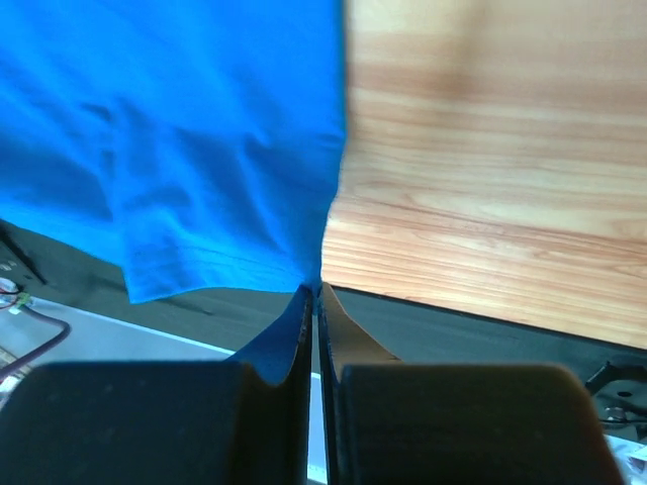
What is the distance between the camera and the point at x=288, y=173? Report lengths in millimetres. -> 168
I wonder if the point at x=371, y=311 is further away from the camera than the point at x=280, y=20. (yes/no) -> Yes.
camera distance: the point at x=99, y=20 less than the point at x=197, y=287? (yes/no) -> Yes.
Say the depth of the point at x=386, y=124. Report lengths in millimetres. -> 145
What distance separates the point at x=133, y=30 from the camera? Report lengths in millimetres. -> 141
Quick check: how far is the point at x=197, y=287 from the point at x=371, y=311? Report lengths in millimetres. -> 104
